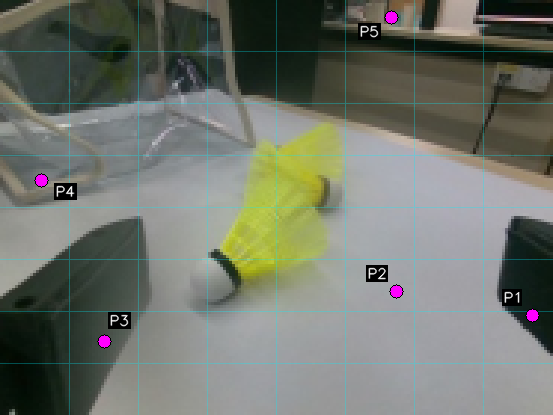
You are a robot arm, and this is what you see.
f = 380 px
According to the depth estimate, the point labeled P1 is eighty-two millimetres from the camera.
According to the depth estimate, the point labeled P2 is two hundred thirty-three millimetres from the camera.
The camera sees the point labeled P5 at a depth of one thousand eight hundred twenty-five millimetres.
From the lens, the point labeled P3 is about seventy-two millimetres away.
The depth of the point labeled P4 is three hundred forty-four millimetres.
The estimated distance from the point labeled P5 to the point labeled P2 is one thousand nine hundred thirty-seven millimetres.
